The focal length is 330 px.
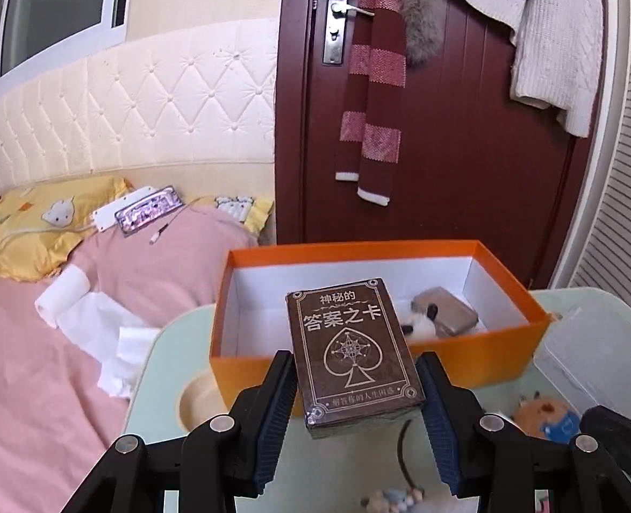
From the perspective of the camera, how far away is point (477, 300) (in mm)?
299

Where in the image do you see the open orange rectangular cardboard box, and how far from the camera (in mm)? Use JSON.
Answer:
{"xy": [463, 359], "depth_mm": 196}

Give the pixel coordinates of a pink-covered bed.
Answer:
[32,347]

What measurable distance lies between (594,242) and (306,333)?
3.011ft

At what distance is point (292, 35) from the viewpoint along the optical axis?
58.6cm

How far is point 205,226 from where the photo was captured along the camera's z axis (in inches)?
24.11

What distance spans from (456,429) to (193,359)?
236 millimetres

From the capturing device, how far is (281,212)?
0.785 metres

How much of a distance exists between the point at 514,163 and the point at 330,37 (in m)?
0.526

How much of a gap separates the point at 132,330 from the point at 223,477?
350 millimetres

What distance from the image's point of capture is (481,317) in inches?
11.46

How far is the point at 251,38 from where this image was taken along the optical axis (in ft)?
1.965

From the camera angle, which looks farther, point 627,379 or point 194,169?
point 194,169

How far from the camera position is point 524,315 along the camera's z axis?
8.90 inches

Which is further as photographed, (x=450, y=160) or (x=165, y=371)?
(x=450, y=160)

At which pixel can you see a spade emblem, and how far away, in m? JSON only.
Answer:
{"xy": [352, 347], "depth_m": 0.112}

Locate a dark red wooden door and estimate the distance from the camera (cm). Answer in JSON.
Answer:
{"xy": [463, 121], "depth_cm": 65.9}

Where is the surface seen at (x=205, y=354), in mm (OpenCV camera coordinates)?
(-95, 81, 263)

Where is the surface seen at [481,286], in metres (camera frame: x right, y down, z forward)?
(0.160, 0.028, 0.290)

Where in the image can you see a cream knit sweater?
(538, 8)

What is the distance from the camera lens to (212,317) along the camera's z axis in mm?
302

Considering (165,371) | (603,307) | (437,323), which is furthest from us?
(603,307)

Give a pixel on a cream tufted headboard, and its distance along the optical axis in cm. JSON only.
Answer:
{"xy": [140, 115], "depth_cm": 68.8}
